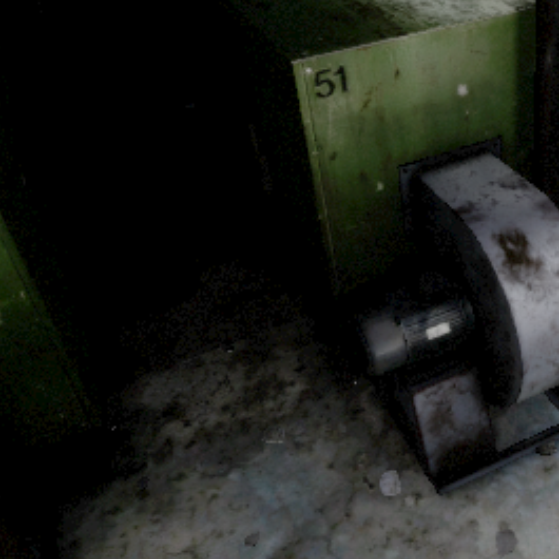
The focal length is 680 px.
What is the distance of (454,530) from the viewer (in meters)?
4.79

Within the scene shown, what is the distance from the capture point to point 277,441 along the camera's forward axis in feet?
18.9

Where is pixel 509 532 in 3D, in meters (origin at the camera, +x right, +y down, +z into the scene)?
(1.63, 1.75, 4.65)

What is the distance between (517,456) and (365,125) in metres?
2.78

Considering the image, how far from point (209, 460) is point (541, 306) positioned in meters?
3.01

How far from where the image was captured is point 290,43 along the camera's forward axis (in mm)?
4601

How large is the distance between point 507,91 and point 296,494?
136 inches

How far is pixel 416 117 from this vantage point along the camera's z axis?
4758 millimetres

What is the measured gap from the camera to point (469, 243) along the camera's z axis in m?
4.41

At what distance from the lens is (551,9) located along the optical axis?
13.3 ft

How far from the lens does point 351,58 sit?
4.38 m

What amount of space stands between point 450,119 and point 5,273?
10.4 feet

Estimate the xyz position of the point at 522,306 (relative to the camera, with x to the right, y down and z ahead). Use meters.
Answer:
(1.57, 0.17, 4.14)

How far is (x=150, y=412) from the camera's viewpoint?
20.9 feet

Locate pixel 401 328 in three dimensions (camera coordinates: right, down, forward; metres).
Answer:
(0.88, 0.32, 4.65)

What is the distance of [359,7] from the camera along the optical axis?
16.7 feet
